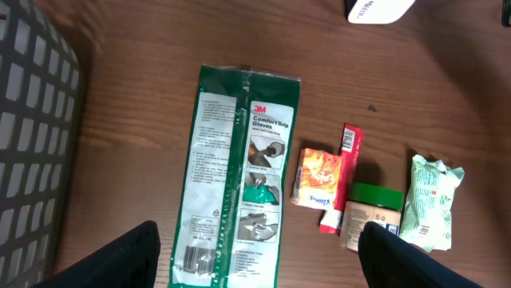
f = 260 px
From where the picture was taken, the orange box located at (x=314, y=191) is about 33.3 cm away.
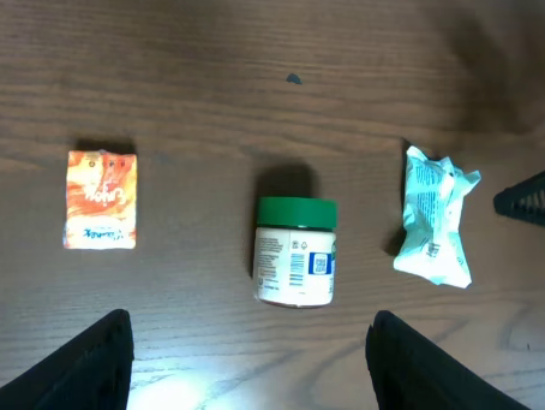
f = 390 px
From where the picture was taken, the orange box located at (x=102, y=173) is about 29.9 cm away.
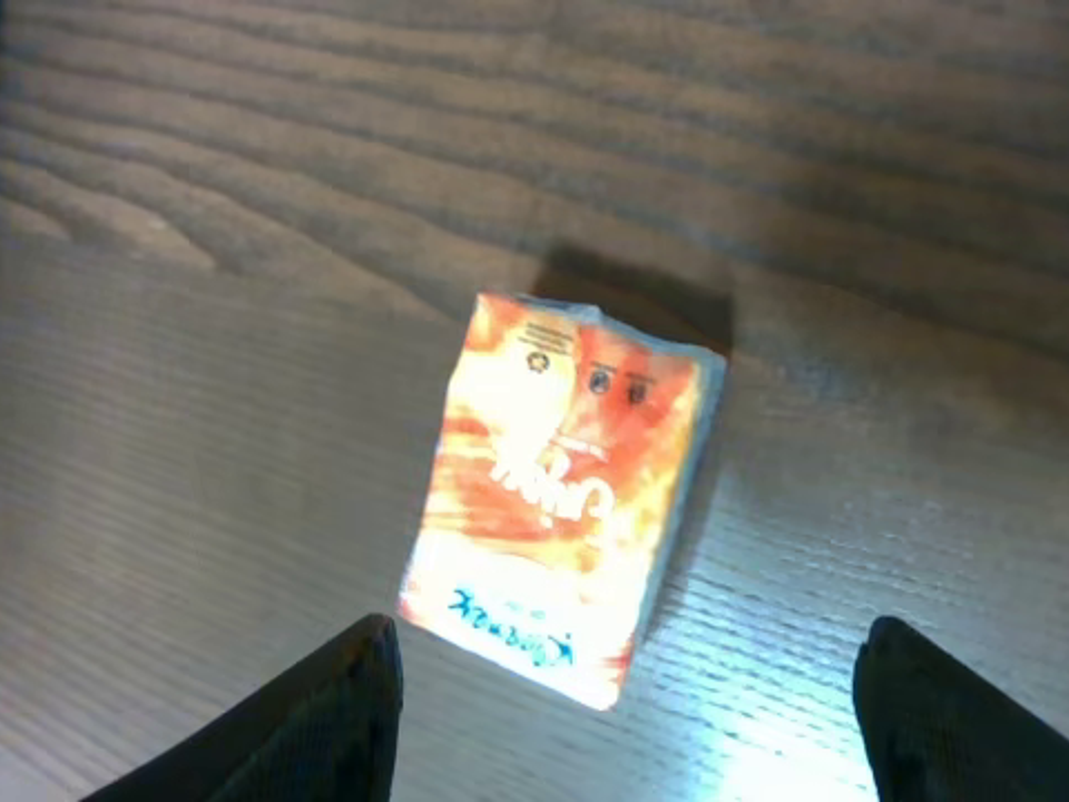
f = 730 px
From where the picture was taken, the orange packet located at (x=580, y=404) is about 14.0 cm away.
